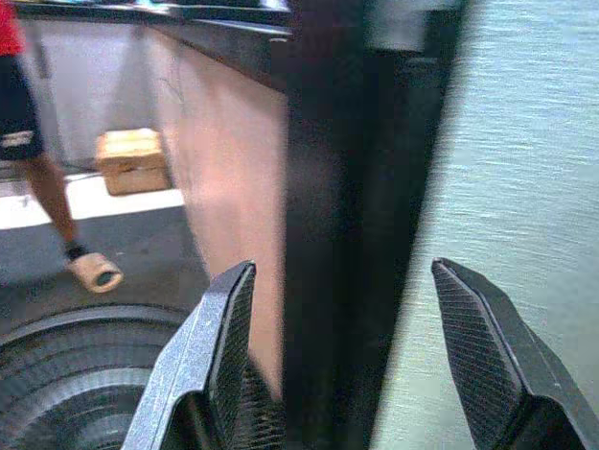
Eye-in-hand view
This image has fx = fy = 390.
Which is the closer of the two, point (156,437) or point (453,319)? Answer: Point (156,437).
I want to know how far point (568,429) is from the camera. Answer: Roughly 63 millimeters.
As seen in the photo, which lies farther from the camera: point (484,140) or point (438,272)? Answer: Point (484,140).
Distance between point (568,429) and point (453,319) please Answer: Roughly 35 millimeters.
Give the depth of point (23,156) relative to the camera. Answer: Roughly 1093 millimeters.
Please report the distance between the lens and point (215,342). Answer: Roughly 76 millimeters.
